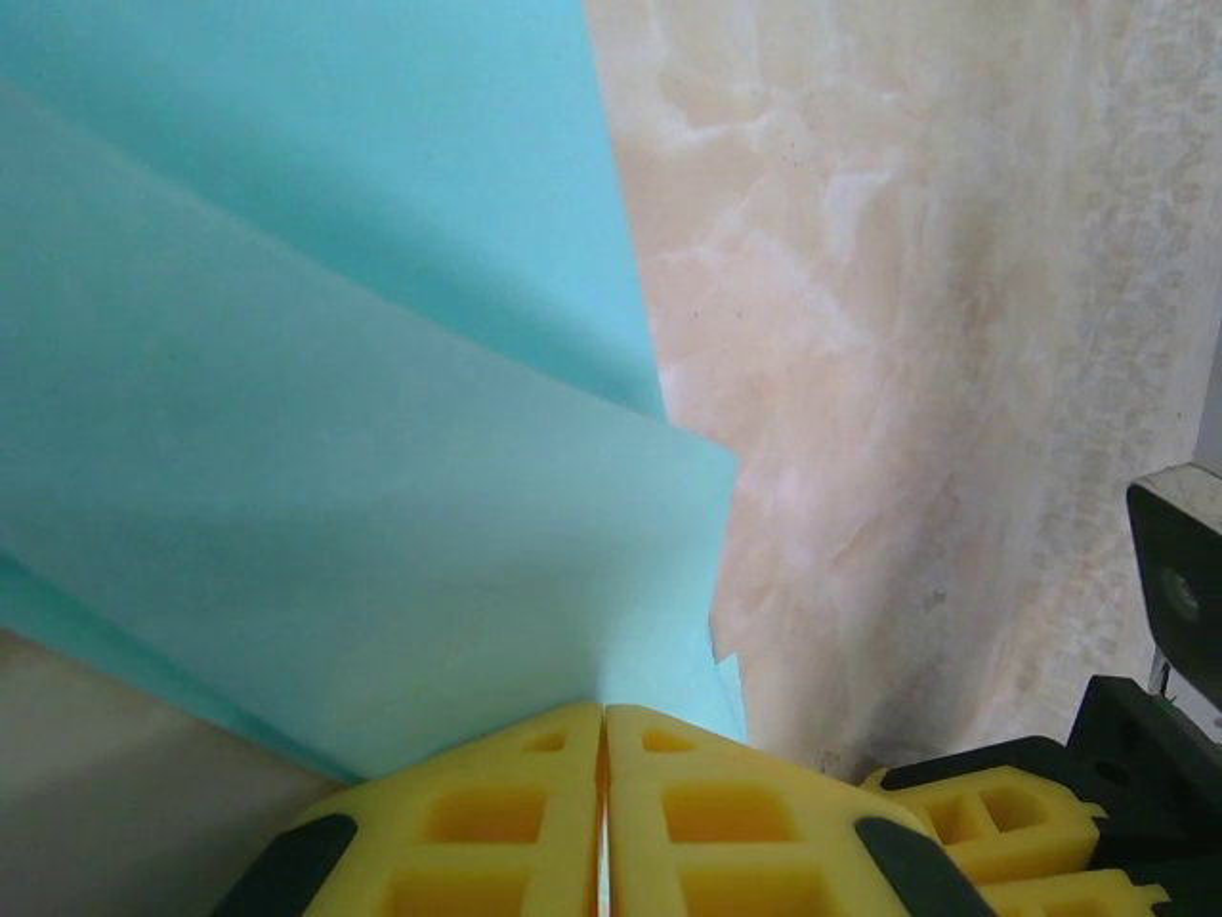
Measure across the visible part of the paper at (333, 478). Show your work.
Actual span: about 3.5 cm
Opposite edges: (224, 697), (414, 318)
Span in pixels = sqrt((414 - 224)^2 + (697 - 318)^2) = 424 px
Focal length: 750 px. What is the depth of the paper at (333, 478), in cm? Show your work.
Depth = focal length * actual span / span in pixels = 750 * 3.5 / 424 = 6.2 cm
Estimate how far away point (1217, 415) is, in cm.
50.5
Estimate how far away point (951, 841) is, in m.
0.13
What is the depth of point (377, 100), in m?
0.06
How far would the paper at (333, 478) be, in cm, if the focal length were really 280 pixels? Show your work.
Depth = focal length * actual span / span in pixels = 280 * 3.5 / 424 = 2.3 cm
